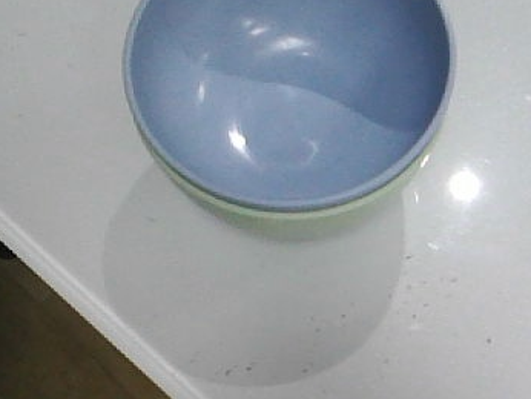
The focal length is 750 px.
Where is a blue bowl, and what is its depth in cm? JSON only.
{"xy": [287, 63], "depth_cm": 36.8}
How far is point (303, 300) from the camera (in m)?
0.344
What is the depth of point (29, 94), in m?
0.387
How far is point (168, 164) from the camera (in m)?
0.296
